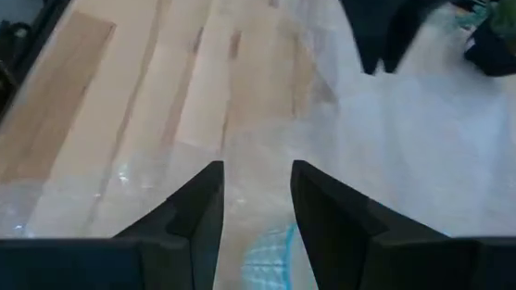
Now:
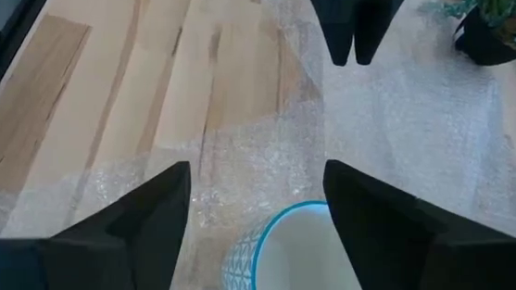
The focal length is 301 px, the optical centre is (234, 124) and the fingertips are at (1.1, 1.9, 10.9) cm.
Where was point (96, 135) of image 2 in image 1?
[120, 130]
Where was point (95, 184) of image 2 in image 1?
[119, 176]
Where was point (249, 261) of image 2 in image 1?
[280, 250]
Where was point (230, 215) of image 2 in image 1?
[249, 211]
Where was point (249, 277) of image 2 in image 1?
[281, 265]
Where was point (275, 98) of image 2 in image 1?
[291, 100]
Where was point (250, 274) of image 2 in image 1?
[282, 263]
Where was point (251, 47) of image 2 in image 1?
[269, 50]
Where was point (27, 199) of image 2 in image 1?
[53, 188]
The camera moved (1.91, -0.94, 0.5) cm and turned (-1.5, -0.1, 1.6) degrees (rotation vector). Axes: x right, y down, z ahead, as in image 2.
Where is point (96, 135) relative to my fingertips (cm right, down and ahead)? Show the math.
Match in image 1: (120, 130)
Lens distortion: small
Corrected for the turn = (120, 130) rotated by (1.5, 0.1, -1.6) degrees = (121, 125)
Disparity in x = 121 − 96 = 25 px
Pixels from centre = 121 − 234 = -113 px
Depth = (focal length × move right − pixels from centre × move ahead) ÷ disparity = (301 × 1.91 − (-113) × 0.5) ÷ 25 = (574.91 − (-56.5)) ÷ 25 = 631.41 ÷ 25 = 25.3 cm
Right of the camera = (x − centre x) × depth ÷ focal length = (96 − 234) × 25.3 ÷ 301 = -11.6 cm
Down from the camera = (y − centre y) × depth ÷ focal length = (135 − 124) × 25.3 ÷ 301 = 0.9 cm
From the fingertips = (right, down, depth) − fingertips = (-11.6, 0.9, 25.3) − (1.1, 1.9, 10.9) = (-12.7, -1.0, 14.4) cm
Would the fingertips close on that exact spot? no
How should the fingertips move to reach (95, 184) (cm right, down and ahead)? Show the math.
Match in image 1: (119, 176)
Lens distortion: small
Corrected for the turn = (119, 176) rotated by (1.5, 0.1, -1.6) degrees = (121, 171)
Disparity in x = 121 − 95 = 26 px
Pixels from centre = 121 − 234 = -113 px
Depth = (focal length × move right − pixels from centre × move ahead) ÷ disparity = (301 × 1.91 − (-113) × 0.5) ÷ 26 = (574.91 − (-56.5)) ÷ 26 = 631.41 ÷ 26 = 24.3 cm
Right of the camera = (x − centre x) × depth ÷ focal length = (95 − 234) × 24.3 ÷ 301 = -11.2 cm
Down from the camera = (y − centre y) × depth ÷ focal length = (184 − 124) × 24.3 ÷ 301 = 4.8 cm
From the fingertips = (right, down, depth) − fingertips = (-11.2, 4.8, 24.3) − (1.1, 1.9, 10.9) = (-12.3, 2.9, 13.4) cm
Would the fingertips close on that exact spot? no
